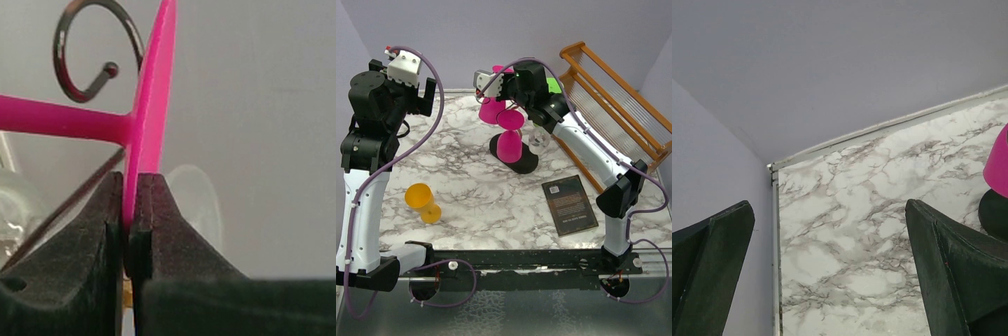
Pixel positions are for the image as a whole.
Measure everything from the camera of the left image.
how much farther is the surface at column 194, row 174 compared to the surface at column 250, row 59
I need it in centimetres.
7.8 cm
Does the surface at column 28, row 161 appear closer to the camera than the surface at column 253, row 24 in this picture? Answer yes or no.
no
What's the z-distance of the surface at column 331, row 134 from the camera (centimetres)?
45.6 cm
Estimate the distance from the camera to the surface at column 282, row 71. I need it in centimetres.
44.7 cm
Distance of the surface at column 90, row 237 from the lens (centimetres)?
9.6 cm
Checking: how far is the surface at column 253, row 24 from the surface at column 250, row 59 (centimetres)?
3.1 cm
